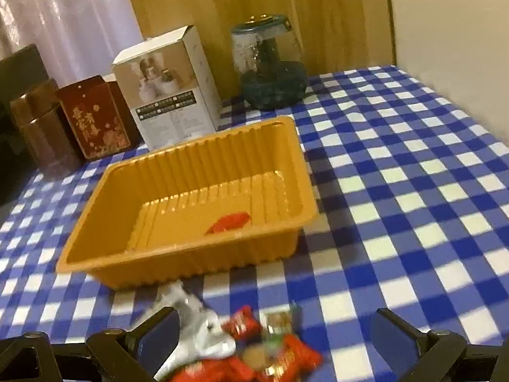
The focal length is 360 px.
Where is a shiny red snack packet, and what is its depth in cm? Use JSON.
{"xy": [243, 327], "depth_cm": 28.5}
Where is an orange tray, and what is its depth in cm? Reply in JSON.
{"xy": [150, 212], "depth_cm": 47.6}
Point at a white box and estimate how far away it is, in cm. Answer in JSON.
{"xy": [163, 75], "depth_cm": 53.0}
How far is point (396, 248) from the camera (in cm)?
33.4
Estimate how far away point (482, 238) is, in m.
0.315
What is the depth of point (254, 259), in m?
0.348
